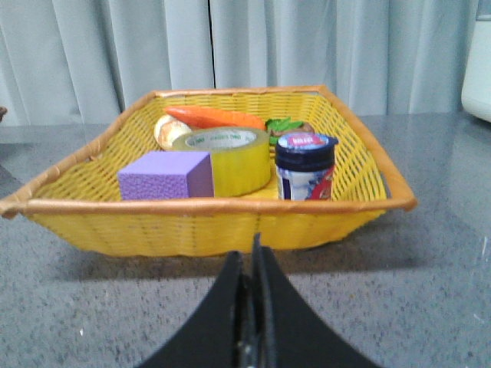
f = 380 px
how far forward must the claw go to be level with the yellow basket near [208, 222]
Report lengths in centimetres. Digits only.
13.6
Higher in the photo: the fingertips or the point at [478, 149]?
The point at [478, 149]
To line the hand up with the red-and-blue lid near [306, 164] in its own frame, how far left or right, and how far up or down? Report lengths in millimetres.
right by 43 / down by 21
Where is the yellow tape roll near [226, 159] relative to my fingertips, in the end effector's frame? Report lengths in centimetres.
left by 2.2 / down by 4.7 / forward by 26.4
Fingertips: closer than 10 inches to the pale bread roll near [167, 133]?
No
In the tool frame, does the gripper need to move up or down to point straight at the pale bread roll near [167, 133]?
down
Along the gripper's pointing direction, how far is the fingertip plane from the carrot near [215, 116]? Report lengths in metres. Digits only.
0.410
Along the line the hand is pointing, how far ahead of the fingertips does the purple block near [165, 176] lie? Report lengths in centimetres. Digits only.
17.6
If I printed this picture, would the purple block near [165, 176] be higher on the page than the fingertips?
Yes
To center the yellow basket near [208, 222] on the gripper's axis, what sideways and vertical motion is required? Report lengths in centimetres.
left by 2.8 / down by 5.2
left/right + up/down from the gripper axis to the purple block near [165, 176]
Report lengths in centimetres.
left by 6.5 / down by 3.3
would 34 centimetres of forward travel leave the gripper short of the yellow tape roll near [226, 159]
No
